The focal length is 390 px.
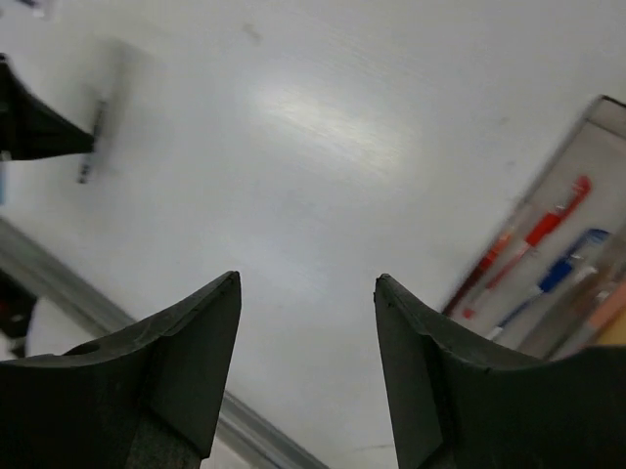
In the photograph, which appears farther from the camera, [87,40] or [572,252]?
[87,40]

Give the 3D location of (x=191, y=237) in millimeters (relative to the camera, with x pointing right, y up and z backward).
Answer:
(-155, -7, -454)

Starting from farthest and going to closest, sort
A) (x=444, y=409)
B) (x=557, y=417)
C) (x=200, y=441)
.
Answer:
(x=200, y=441)
(x=444, y=409)
(x=557, y=417)

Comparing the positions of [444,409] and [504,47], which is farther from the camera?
[504,47]

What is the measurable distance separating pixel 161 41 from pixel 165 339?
45.0cm

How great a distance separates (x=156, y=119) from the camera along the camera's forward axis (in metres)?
0.450

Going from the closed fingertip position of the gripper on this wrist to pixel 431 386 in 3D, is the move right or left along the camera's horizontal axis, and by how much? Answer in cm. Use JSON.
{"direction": "right", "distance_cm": 2.6}

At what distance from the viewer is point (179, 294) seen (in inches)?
18.62

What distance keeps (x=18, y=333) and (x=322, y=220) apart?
54.5 cm

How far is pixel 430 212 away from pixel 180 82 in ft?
1.020

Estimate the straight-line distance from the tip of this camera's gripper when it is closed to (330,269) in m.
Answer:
0.245

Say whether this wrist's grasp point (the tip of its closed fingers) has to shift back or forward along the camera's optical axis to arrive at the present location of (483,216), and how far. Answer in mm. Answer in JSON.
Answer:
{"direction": "forward", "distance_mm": 184}

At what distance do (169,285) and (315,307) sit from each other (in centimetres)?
19.7

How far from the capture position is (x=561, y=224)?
31.0 centimetres

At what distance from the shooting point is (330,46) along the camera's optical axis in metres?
0.363

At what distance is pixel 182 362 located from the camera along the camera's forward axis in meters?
0.089

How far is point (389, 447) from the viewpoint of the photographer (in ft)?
1.295

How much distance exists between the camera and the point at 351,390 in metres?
0.403

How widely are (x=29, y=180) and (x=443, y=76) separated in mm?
577

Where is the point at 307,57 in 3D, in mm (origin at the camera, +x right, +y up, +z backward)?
(-14, 170, -373)

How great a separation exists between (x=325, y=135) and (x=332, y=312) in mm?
180

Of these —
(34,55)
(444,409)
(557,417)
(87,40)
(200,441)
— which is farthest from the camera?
(34,55)

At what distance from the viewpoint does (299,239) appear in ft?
1.317

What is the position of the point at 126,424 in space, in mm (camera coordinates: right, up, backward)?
(-33, -33, -65)

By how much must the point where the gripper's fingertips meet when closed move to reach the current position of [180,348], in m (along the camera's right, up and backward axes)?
(-0.026, -0.008, 0.062)

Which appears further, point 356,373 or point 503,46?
point 356,373

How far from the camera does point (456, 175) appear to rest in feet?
1.104
